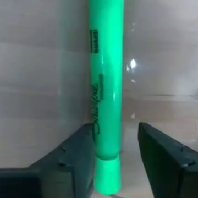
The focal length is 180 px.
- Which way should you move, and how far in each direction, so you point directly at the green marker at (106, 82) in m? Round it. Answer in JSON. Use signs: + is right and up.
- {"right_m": -0.01, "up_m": 0.03}
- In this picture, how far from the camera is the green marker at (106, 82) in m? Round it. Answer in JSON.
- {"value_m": 0.09}
